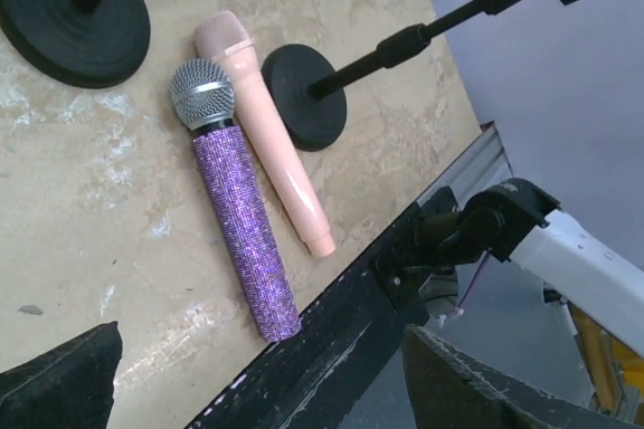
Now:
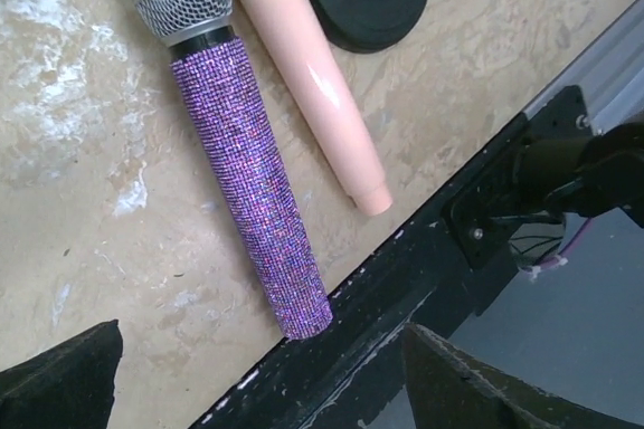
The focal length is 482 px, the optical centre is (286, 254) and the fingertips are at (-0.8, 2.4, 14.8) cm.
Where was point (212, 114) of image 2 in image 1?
[221, 171]
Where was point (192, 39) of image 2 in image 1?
[210, 124]
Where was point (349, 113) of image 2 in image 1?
[304, 183]
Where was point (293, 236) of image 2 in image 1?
[273, 260]
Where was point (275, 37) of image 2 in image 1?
[256, 132]
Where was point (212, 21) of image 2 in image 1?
[224, 114]
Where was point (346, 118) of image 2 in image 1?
[302, 186]
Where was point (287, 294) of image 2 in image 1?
[269, 310]
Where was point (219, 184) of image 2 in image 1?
[219, 223]
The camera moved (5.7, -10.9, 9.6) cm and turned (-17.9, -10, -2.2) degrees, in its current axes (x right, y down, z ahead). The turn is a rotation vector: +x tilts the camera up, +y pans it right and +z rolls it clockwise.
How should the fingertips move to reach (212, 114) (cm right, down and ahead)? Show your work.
In image 1: (221, 171)
Lens distortion: small
Corrected for the turn = (221, 171) rotated by (17.9, 10, 2.2) degrees = (310, 1)
Parallax in y = 1 - 114 = -113 px
Pixels from centre = 1 - 254 = -253 px
Depth = (focal length * move down - pixels from centre * move ahead) / parallax = (482 * (-10.9) - (-253) * 9.6) / (-113) = (-5253.8 - (-2428.8)) / (-113) = -2825 / (-113) = 25.0 cm
Right of the camera = (x - centre x) * depth / focal length = (212 - 286) * 25.0 / 482 = -3.8 cm
Down from the camera = (y - centre y) * depth / focal length = (114 - 254) * 25.0 / 482 = -7.3 cm
From the fingertips = (right, down, depth) - fingertips = (-3.8, -7.3, 25.0) - (-0.8, 2.4, 14.8) = (-3.0, -9.7, 10.2) cm
Between the fingers? no
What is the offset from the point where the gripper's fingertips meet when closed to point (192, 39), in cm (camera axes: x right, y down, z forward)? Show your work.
In image 1: (210, 124)
Lens distortion: small
Corrected for the turn = (210, 124) rotated by (17.9, 10, 2.2) degrees = (299, -58)
Parallax in x = 299 - 192 = 107 px
Pixels from centre = 299 - 286 = 13 px
Depth = (focal length * move right - pixels from centre * move ahead) / parallax = (482 * 5.7 - 13 * 9.6) / 107 = (2747.4 - 124.8) / 107 = 2622.6 / 107 = 24.5 cm
Right of the camera = (x - centre x) * depth / focal length = (192 - 286) * 24.5 / 482 = -4.8 cm
Down from the camera = (y - centre y) * depth / focal length = (39 - 254) * 24.5 / 482 = -10.9 cm
From the fingertips = (right, down, depth) - fingertips = (-4.8, -10.9, 24.5) - (-0.8, 2.4, 14.8) = (-4.0, -13.3, 9.7) cm
Between the fingers? no
